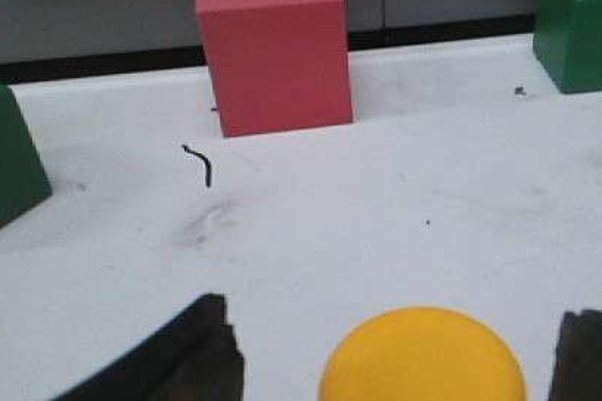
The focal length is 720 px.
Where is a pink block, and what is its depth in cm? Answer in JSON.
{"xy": [269, 6], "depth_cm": 29.2}
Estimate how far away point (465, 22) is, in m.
0.397
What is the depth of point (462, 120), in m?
0.336
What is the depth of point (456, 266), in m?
0.262
